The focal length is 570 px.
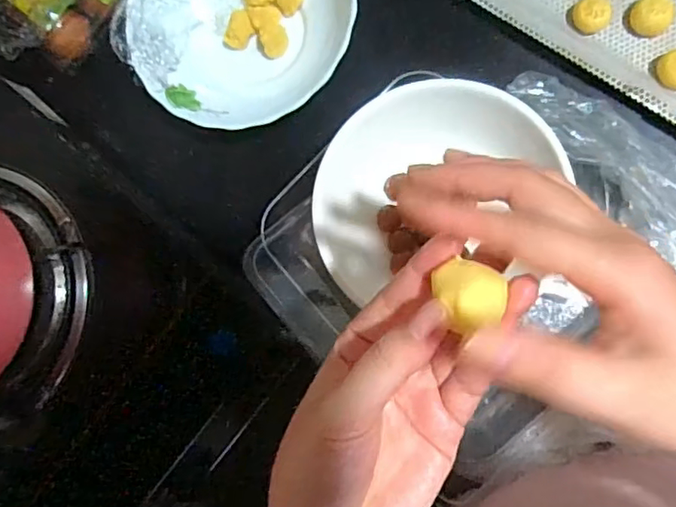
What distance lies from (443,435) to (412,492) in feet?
0.085

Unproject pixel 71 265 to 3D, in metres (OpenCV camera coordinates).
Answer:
(-0.196, 0.008, 0.434)

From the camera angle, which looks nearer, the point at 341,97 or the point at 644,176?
the point at 644,176

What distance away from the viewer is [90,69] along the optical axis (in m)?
0.520

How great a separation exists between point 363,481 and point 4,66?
440 millimetres

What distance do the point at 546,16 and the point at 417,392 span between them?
0.342 meters

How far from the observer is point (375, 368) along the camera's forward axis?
222 millimetres

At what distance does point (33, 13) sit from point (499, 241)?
467 millimetres

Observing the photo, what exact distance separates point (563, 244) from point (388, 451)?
11.9cm

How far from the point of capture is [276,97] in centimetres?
47.7

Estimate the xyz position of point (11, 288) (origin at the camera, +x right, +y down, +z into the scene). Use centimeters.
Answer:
(-21.9, 2.3, 39.8)

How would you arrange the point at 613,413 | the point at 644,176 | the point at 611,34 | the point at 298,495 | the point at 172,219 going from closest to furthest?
the point at 613,413 → the point at 298,495 → the point at 644,176 → the point at 611,34 → the point at 172,219

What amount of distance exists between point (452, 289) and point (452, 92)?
22.1 centimetres

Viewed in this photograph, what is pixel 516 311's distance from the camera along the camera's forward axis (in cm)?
22.4

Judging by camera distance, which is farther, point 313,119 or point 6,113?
point 313,119

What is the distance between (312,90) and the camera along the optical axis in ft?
1.447

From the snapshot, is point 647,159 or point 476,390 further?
point 647,159

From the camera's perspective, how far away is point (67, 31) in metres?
0.500

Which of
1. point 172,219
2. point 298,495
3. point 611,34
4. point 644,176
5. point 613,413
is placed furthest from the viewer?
point 172,219

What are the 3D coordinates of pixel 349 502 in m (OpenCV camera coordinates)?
(0.005, 0.098, 0.235)

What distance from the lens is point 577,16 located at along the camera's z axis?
17.36 inches

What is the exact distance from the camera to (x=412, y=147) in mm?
405

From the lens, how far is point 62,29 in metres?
0.497
